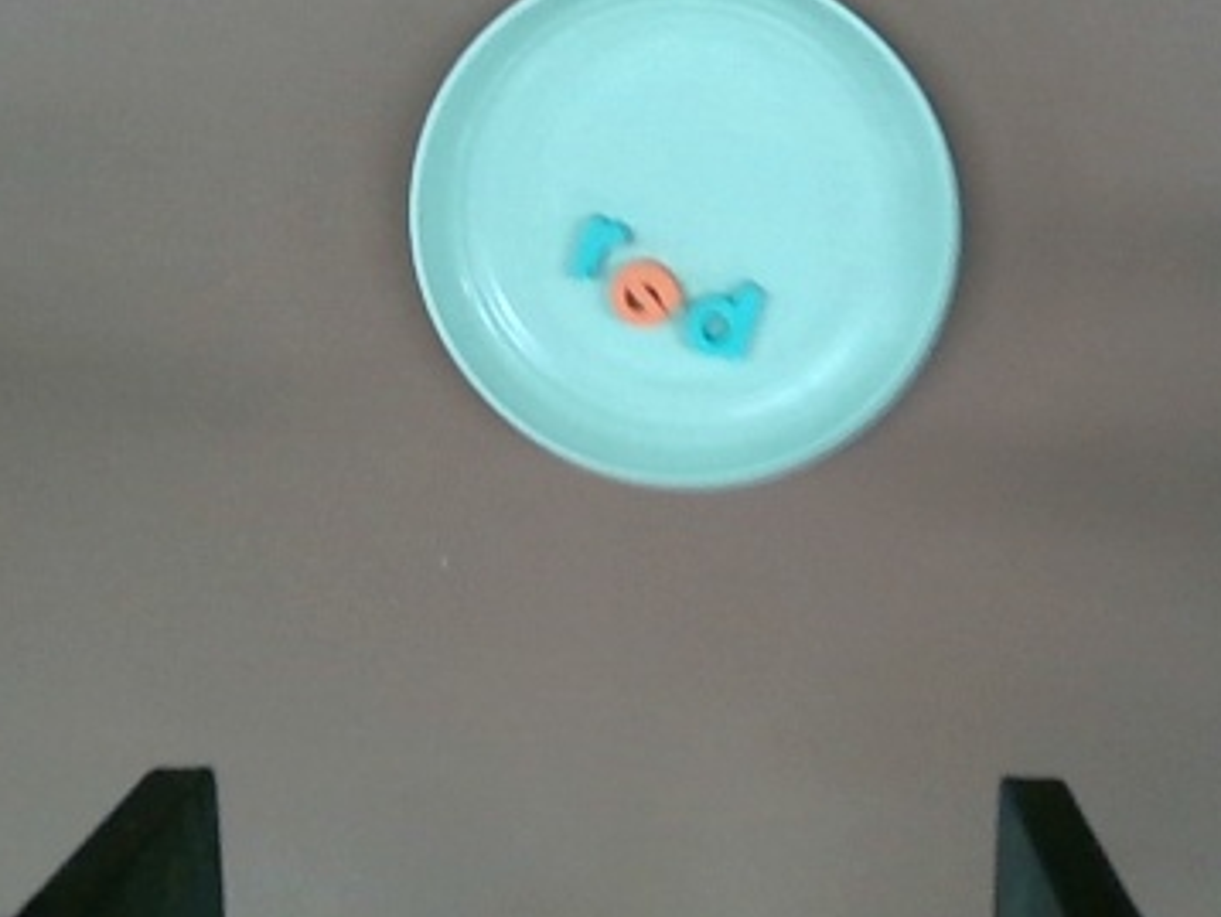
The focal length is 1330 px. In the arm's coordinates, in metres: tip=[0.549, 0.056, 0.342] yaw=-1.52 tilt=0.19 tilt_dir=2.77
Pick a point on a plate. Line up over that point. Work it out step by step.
Plate: at (687, 182)
Where the gripper would land: (743, 219)
Error right in the image ~ -0.021 m
Error up in the image ~ 0.014 m
Image right, in the arm's axes = (cos(yaw), sin(yaw)) = (cos(-1.52), sin(-1.52)) = (0.051, -0.999)
Image up, in the arm's axes = (-sin(yaw), cos(yaw)) = (0.999, 0.051)
Move = error right * image right + error up * image up = -0.021 * (0.051, -0.999) + 0.014 * (0.999, 0.051) = (0.013, 0.022) m
Target = tip + move = (0.549, 0.056) + (0.013, 0.022) = (0.562, 0.078) m
Distance to move = sqrt(0.013**2 + 0.022**2) = 0.026 m
Lined up to begin with (within 0.02 m)? 0.026 >= 0.02, so no
